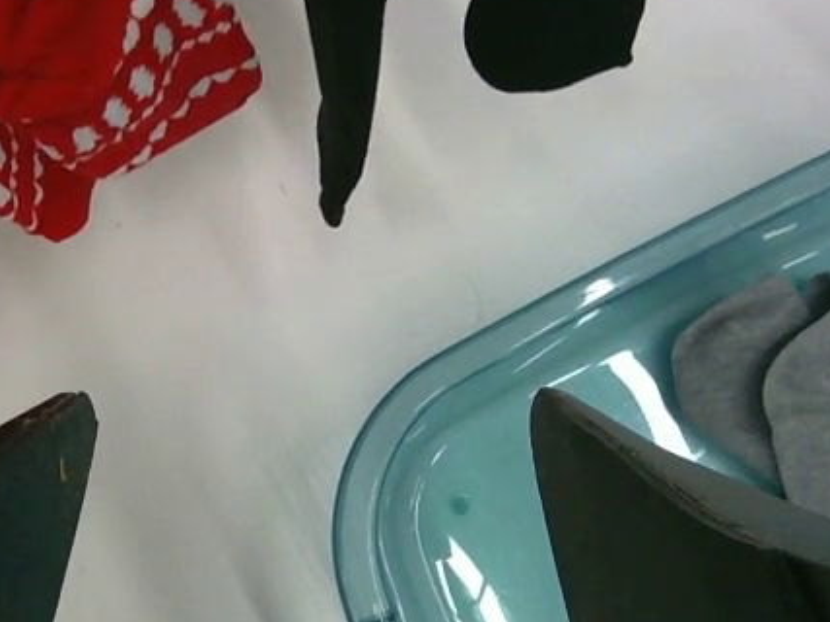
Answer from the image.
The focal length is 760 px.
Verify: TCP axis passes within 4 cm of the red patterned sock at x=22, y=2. No.
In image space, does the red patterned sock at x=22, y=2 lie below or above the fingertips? The red patterned sock at x=22, y=2 appears above the fingertips in the frame.
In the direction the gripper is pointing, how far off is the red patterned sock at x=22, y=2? Around 9.8 cm to go.
